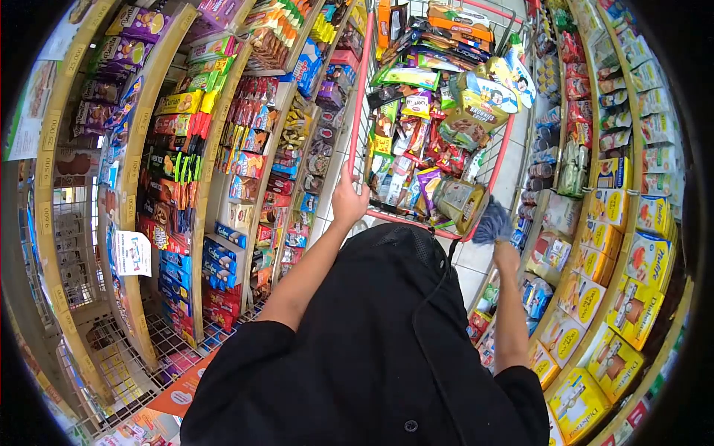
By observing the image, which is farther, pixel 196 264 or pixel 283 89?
pixel 283 89

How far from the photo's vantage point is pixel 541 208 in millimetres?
721

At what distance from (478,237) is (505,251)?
15.1 cm

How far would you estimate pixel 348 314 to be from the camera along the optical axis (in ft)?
0.895

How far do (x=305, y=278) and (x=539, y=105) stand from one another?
1427 mm

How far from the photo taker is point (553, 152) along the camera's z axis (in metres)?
0.690

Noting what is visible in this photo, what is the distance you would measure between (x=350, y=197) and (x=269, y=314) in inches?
11.73

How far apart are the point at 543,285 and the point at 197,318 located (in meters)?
1.197

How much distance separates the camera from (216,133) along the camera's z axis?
0.453 metres

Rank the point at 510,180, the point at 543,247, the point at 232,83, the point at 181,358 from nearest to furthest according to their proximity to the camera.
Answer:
the point at 232,83, the point at 181,358, the point at 543,247, the point at 510,180

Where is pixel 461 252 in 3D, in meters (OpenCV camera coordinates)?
(0.623, 0.164, 1.160)

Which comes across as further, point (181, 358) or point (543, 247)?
point (543, 247)

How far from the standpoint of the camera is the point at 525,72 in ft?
0.923

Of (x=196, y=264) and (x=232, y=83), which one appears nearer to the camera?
(x=232, y=83)

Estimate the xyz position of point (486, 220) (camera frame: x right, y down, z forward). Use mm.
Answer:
(400, -7, 586)

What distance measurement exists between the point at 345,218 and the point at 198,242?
15.33 inches

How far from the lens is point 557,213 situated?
2.081 ft

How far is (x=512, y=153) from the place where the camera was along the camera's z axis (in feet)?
3.453

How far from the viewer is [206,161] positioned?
0.458 metres

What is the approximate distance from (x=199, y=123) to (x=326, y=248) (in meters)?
0.398

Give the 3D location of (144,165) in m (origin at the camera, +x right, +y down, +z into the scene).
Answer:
(-0.570, -0.162, 0.429)

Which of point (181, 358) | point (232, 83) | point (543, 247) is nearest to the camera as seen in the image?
point (232, 83)

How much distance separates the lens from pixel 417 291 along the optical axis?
32.4 centimetres
